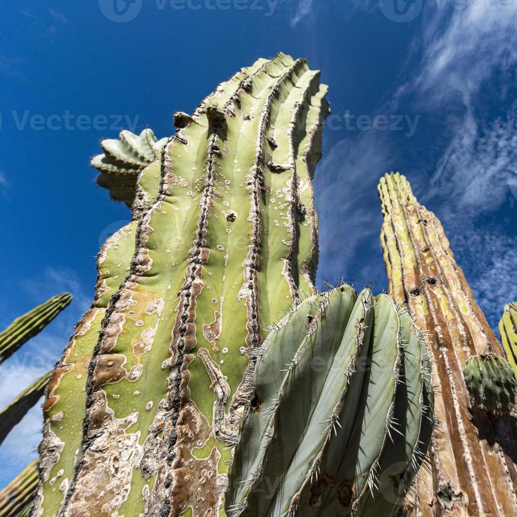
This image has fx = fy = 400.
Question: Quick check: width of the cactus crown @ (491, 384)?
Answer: 22 cm

